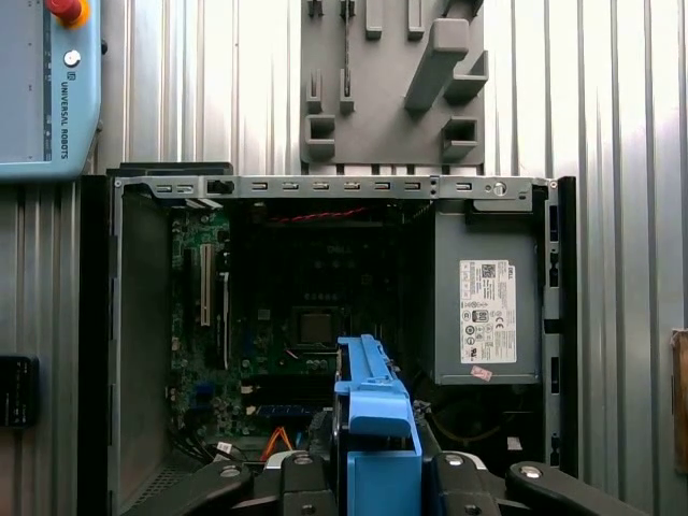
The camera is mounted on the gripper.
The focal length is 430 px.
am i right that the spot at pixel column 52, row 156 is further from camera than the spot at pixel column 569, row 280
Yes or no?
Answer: yes
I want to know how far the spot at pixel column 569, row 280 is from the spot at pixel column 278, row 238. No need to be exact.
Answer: approximately 280 mm
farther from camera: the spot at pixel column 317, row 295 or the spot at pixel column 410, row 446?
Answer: the spot at pixel column 317, row 295
